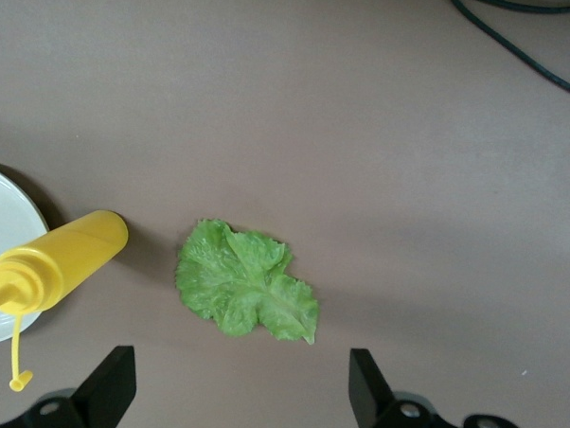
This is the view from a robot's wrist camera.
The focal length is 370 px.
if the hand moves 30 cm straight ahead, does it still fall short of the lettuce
no
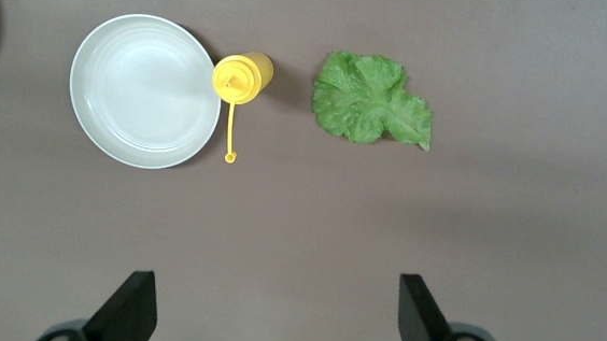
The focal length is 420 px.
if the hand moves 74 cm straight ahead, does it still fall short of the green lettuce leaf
no
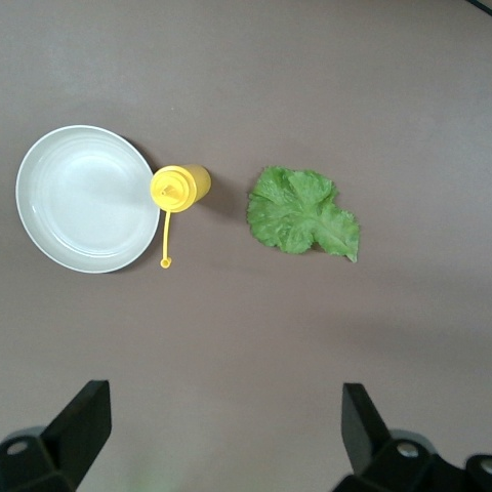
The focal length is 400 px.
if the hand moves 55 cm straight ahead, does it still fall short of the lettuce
no
